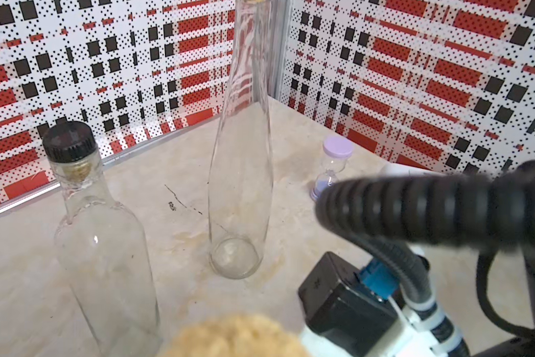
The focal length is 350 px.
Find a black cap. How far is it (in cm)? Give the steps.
Location: (69, 139)
Opposite edges: (44, 148), (91, 131)
Size in the image = √((91 - 44)² + (148 - 131)²) = 50 px
True size ≈ 2.8 cm
Distance = focal length × true size / size in the image = 350 × 2.8 / 50 = 19.6 cm
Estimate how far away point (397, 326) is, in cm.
14.0
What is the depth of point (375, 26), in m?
0.616
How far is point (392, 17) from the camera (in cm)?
58.8
